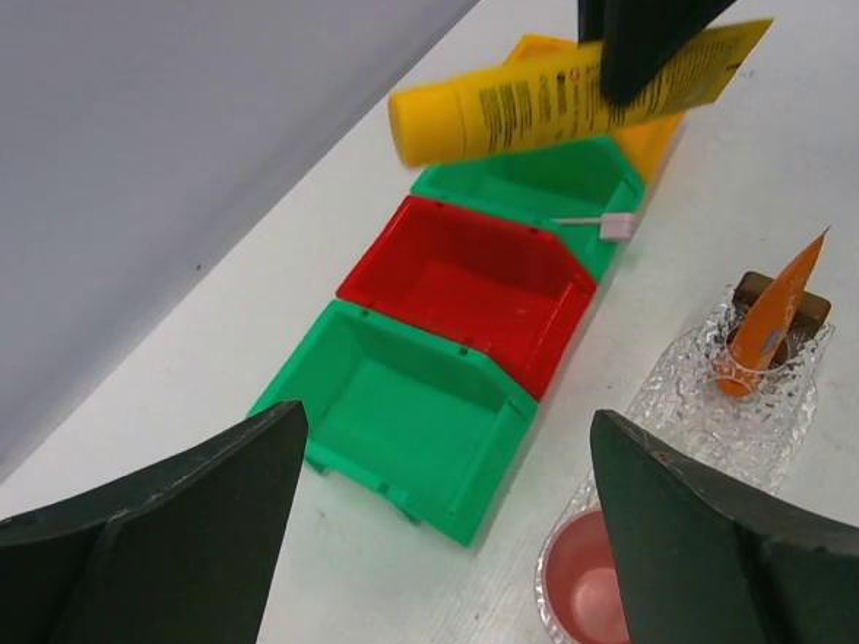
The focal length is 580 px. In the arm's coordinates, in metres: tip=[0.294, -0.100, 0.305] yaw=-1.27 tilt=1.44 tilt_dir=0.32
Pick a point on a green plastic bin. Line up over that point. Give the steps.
Green plastic bin: at (414, 414)
Spot straight below the gripper: (531, 599)
Error right in the picture ≈ -0.090 m
Error up in the picture ≈ 0.146 m
Picture right, in the arm's axes = (cos(yaw), sin(yaw)) = (cos(-1.27), sin(-1.27)) = (0.296, -0.955)
Picture up, in the arm's axes = (-sin(yaw), cos(yaw)) = (0.955, 0.296)
Move = error right × picture right + error up × picture up = -0.090 × (0.296, -0.955) + 0.146 × (0.955, 0.296) = (0.113, 0.129) m
Target = tip + move = (0.294, -0.100) + (0.113, 0.129) = (0.407, 0.029) m
Length of the move = √(0.113² + 0.129²) = 0.171 m
Lined up to begin with (within 0.02 m)? 0.171 ≥ 0.02, so no
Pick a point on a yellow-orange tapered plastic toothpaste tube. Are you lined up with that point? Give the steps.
Yellow-orange tapered plastic toothpaste tube: at (536, 102)
Spot straight below the gripper: (531, 599)
Error right in the picture ≈ 0.031 m
Error up in the picture ≈ 0.124 m
Picture right, in the arm's axes = (cos(yaw), sin(yaw)) = (cos(-1.27), sin(-1.27)) = (0.296, -0.955)
Picture up, in the arm's axes = (-sin(yaw), cos(yaw)) = (0.955, 0.296)
Move = error right × picture right + error up × picture up = 0.031 × (0.296, -0.955) + 0.124 × (0.955, 0.296) = (0.128, 0.007) m
Target = tip + move = (0.294, -0.100) + (0.128, 0.007) = (0.422, -0.093) m
Length of the move = √(0.128² + 0.007²) = 0.128 m
Lined up (within 0.02 m)? 0.128 ≥ 0.02, so no
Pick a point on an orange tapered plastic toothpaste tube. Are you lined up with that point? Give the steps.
Orange tapered plastic toothpaste tube: at (767, 322)
Spot straight below the gripper: (531, 599)
Error right in the picture ≈ 0.158 m
Error up in the picture ≈ 0.135 m
Picture right, in the arm's axes = (cos(yaw), sin(yaw)) = (cos(-1.27), sin(-1.27)) = (0.296, -0.955)
Picture up, in the arm's axes = (-sin(yaw), cos(yaw)) = (0.955, 0.296)
Move = error right × picture right + error up × picture up = 0.158 × (0.296, -0.955) + 0.135 × (0.955, 0.296) = (0.176, -0.111) m
Target = tip + move = (0.294, -0.100) + (0.176, -0.111) = (0.470, -0.211) m
Length of the move = √(0.176² + (-0.111)²) = 0.208 m
Lined up (within 0.02 m)? 0.208 ≥ 0.02, so no
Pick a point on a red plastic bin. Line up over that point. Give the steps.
Red plastic bin: at (498, 288)
Spot straight below the gripper: (531, 599)
Error right in the picture ≈ -0.017 m
Error up in the picture ≈ 0.267 m
Picture right, in the arm's axes = (cos(yaw), sin(yaw)) = (cos(-1.27), sin(-1.27)) = (0.296, -0.955)
Picture up, in the arm's axes = (-sin(yaw), cos(yaw)) = (0.955, 0.296)
Move = error right × picture right + error up × picture up = -0.017 × (0.296, -0.955) + 0.267 × (0.955, 0.296) = (0.250, 0.095) m
Target = tip + move = (0.294, -0.100) + (0.250, 0.095) = (0.544, -0.005) m
Length of the move = √(0.250² + 0.095²) = 0.267 m
Lined up to begin with (within 0.02 m)? 0.267 ≥ 0.02, so no
